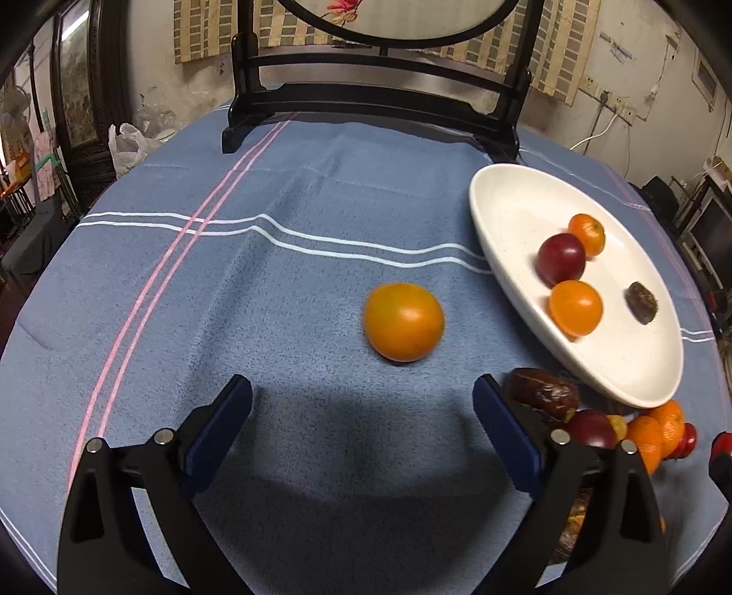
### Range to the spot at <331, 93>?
About 28.2 cm.

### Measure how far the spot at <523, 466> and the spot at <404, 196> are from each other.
About 21.5 cm.

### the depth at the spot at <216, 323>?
About 13.6 cm.

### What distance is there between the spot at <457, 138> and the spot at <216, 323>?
About 37.7 cm.

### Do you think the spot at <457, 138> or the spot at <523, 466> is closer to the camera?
The spot at <523, 466>.

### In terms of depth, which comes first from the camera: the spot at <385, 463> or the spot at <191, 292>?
The spot at <385, 463>.

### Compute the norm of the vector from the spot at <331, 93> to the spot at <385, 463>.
About 37.4 cm.

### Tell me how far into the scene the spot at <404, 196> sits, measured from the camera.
About 22.9 cm.

